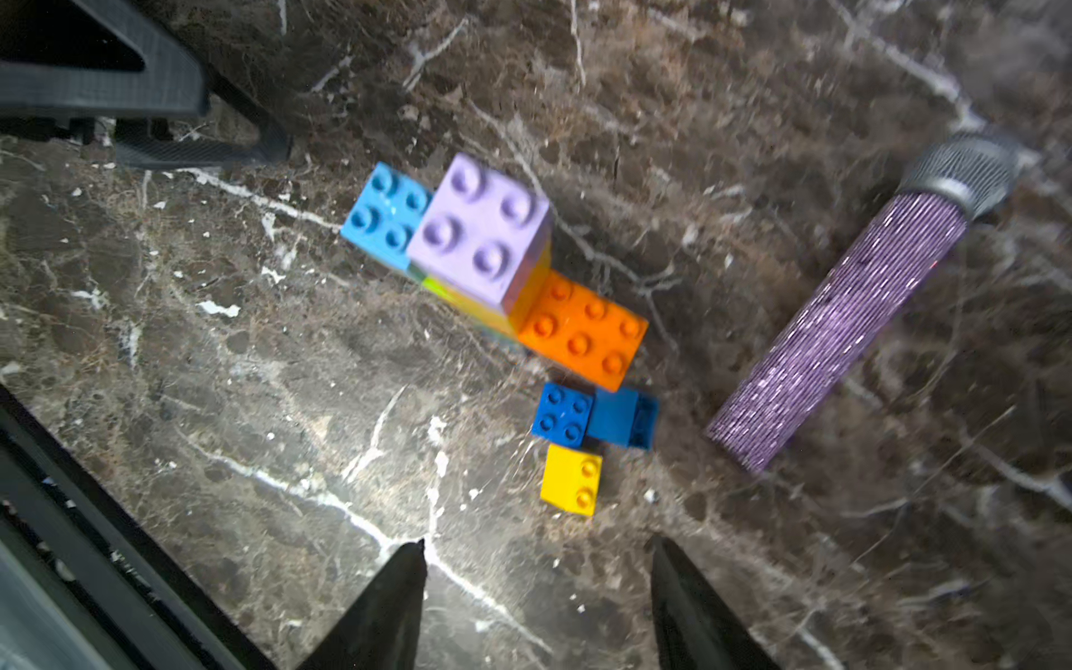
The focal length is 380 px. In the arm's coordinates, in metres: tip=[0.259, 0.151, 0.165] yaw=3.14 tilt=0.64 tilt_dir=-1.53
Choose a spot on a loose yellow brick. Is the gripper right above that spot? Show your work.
Loose yellow brick: at (571, 481)
Going straight down, the gripper lands at: (540, 474)
Gap right in the image ≈ 0.019 m
Gap up in the image ≈ -0.002 m
Image right, in the arm's axes = (cos(yaw), sin(yaw)) = (cos(3.14), sin(3.14)) = (-1.000, 0.002)
Image up, in the arm's axes = (-sin(yaw), cos(yaw)) = (-0.002, -1.000)
Move = gap right · image right + gap up · image up = 0.019 · (-1.000, 0.002) + (-0.002) · (-0.002, -1.000) = (-0.019, 0.002) m
Target = tip + move = (0.259, 0.151) + (-0.019, 0.002) = (0.240, 0.153) m
Distance to move = √((-0.019)² + 0.002²) = 0.019 m
Lined up (within 0.02 m)? 0.019 < 0.02, so yes
